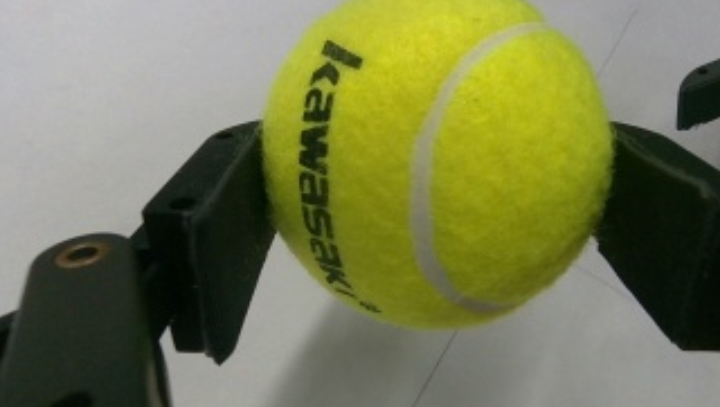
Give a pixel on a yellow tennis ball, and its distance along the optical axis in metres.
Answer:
[439, 151], 0.063 metres

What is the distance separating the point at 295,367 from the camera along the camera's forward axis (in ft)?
0.490

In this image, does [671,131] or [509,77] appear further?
[671,131]

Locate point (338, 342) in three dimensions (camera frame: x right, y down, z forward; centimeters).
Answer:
(-0.6, 4.4, 15.5)

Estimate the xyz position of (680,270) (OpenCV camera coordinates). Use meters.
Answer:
(0.051, 0.011, 0.073)

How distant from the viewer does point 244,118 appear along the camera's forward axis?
0.661 feet

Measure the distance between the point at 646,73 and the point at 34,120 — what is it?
28.2cm

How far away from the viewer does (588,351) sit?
0.161m

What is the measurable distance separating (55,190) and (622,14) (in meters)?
0.297

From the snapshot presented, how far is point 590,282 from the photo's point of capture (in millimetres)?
175

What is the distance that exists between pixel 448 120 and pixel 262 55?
0.178 metres

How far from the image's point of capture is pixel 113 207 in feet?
0.571

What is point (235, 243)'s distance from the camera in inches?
3.27

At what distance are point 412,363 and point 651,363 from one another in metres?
0.084

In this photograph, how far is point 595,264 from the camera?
0.180m

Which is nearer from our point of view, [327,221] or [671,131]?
[327,221]

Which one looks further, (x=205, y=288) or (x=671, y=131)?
(x=671, y=131)

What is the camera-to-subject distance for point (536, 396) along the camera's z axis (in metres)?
0.151
